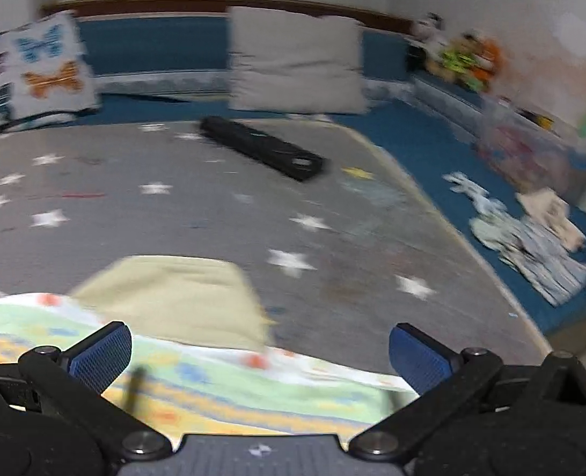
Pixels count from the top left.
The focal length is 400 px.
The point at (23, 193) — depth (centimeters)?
29.9 centimeters
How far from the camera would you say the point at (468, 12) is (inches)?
61.8 inches
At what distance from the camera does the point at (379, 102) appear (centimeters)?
180.2 centimeters
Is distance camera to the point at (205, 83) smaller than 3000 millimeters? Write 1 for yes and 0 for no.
1
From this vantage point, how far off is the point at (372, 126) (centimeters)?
152.6 centimeters
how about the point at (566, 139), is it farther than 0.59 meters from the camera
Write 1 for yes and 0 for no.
1
